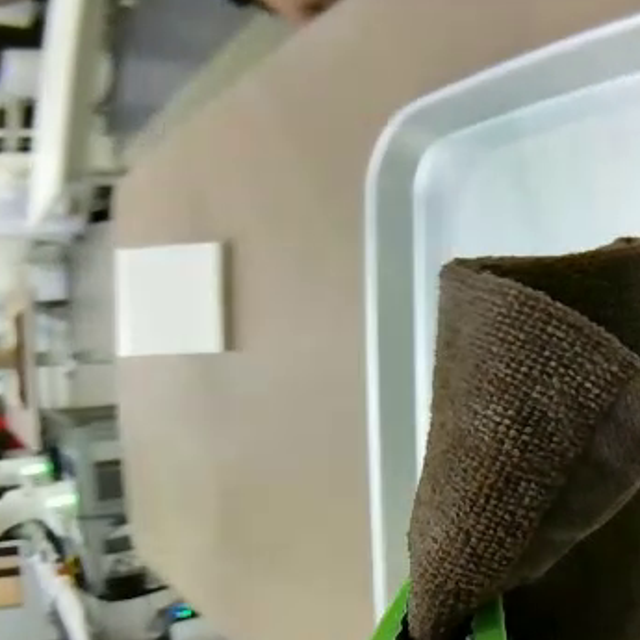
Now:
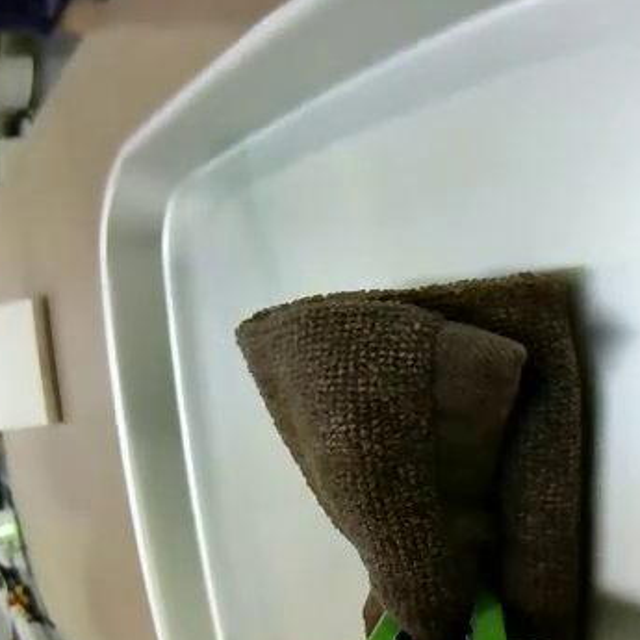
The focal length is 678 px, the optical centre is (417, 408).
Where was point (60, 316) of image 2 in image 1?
[244, 260]
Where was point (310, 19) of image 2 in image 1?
[596, 47]
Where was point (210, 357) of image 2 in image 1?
hidden
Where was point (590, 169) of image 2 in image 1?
out of view
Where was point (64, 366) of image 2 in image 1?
[243, 301]
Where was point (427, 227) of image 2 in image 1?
out of view
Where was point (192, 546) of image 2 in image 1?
[411, 414]
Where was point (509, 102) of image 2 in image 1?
out of view
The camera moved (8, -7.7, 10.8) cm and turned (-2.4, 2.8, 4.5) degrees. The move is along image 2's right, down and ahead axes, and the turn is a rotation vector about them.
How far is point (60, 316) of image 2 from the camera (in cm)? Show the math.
In image 1: (244, 260)
Lens distortion: too large to triangulate
Depth ~ 46.7 cm
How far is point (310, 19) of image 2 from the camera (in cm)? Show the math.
In image 1: (596, 47)
Lens distortion: too large to triangulate
Depth ~ 15.2 cm
